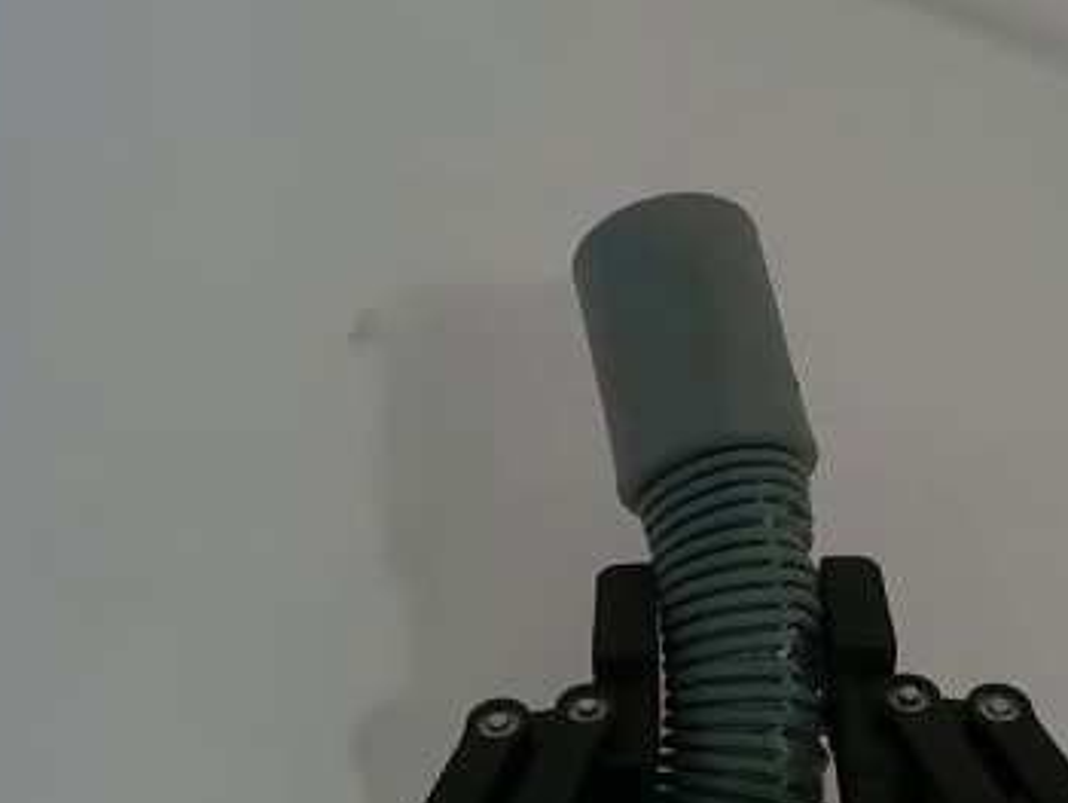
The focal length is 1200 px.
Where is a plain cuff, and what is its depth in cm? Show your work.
Position in the image: (691, 355)
Edge pixels: (595, 367), (781, 318)
Apparent size = sqrt((781 - 595)^2 + (367 - 318)^2) = 192 px
Real size: about 2.9 cm
Distance from the camera = focal length * real size / apparent size = 1200 * 2.9 / 192 = 18.1 cm
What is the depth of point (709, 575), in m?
0.164
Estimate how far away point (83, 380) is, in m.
0.236
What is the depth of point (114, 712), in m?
0.207
